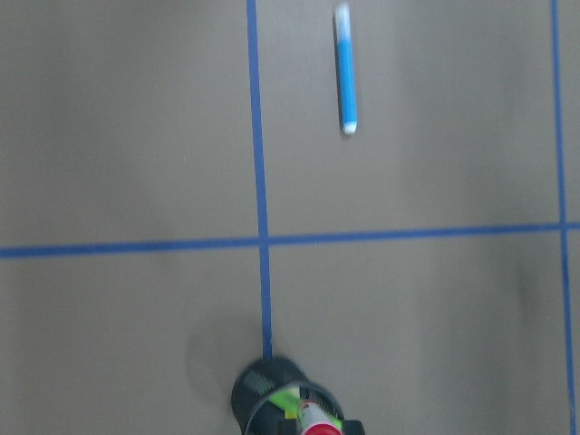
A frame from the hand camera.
- In the actual world, the cup at (255, 399) is how far from pixel (362, 278), in inches? Number only.
= 7.0
- Tell me the distance from the viewpoint to the cup at (255, 399). I need it in inches. Number only.
= 14.9
- How far does the camera sit from the blue pen at (346, 68), in inches? Number only.
= 18.4
- Pixel (447, 167) closer than pixel (78, 327)? Return a boolean.
= false
- Is the gap between the camera and pixel (473, 176) smaller than 46in? Return a boolean.
= true
- Is pixel (402, 284) nearer the camera than pixel (18, 72), or is it the reverse?
= pixel (18, 72)
- What's the depth to pixel (362, 278), in inches? Number only.
= 18.7
- Distance of pixel (396, 283) from the lens, in inches? Number only.
= 19.1
